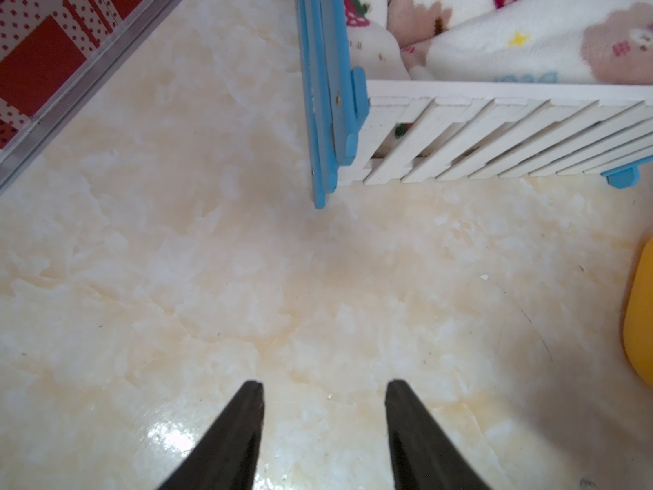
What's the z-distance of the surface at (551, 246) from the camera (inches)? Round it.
10 in.

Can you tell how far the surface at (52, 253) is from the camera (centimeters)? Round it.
18 cm.

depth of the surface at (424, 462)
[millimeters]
64 mm.

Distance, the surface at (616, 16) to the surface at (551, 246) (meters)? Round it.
0.16 m.

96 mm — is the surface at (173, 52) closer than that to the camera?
No.

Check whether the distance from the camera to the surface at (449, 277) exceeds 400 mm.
No.

